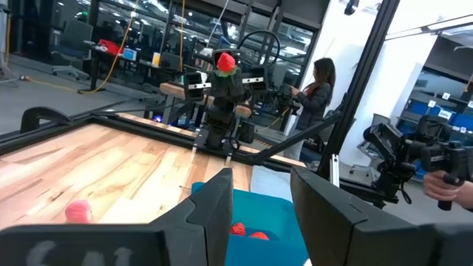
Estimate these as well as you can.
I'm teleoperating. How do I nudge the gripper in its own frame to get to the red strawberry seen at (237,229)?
left 1.3 cm; down 21.5 cm; forward 21.0 cm
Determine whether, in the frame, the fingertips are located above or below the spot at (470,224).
above
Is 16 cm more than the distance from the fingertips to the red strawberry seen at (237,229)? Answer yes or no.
no
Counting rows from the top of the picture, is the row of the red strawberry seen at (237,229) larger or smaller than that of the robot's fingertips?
larger
